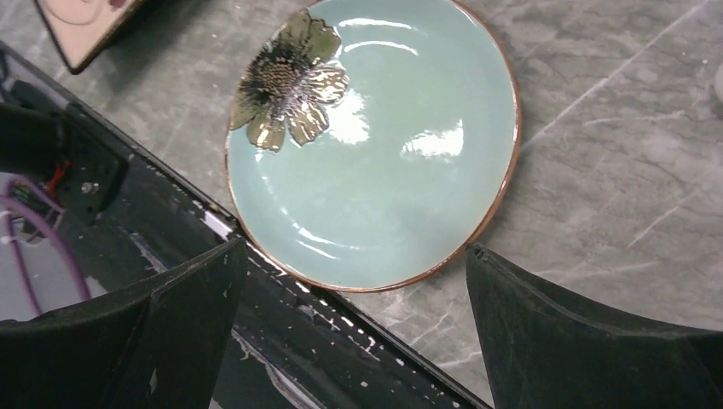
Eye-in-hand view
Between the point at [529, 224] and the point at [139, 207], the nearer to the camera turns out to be the point at [529, 224].
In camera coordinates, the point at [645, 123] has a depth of 199 millimetres.
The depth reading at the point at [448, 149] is 236 millimetres.
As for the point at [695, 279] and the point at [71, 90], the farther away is the point at [71, 90].
